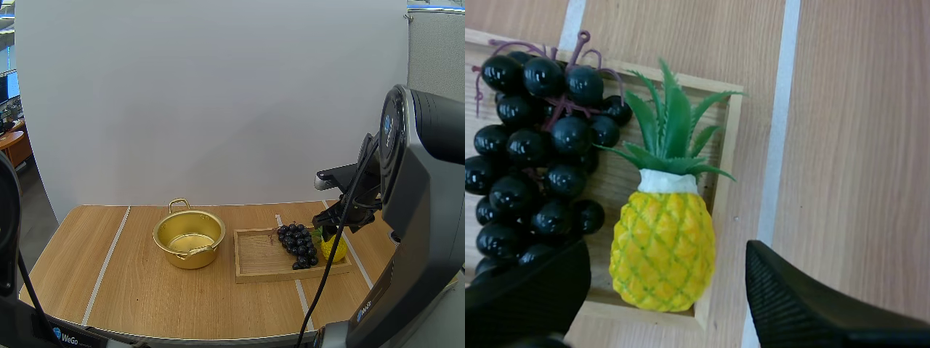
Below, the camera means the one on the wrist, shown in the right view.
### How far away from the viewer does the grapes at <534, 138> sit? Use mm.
about 143 mm

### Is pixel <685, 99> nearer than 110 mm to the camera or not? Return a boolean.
false

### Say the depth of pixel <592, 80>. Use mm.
about 158 mm

